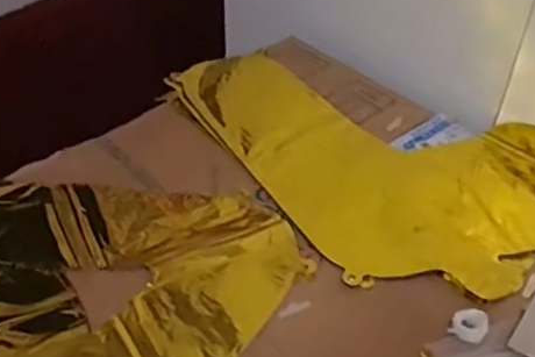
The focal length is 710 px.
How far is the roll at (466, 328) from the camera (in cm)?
53.6
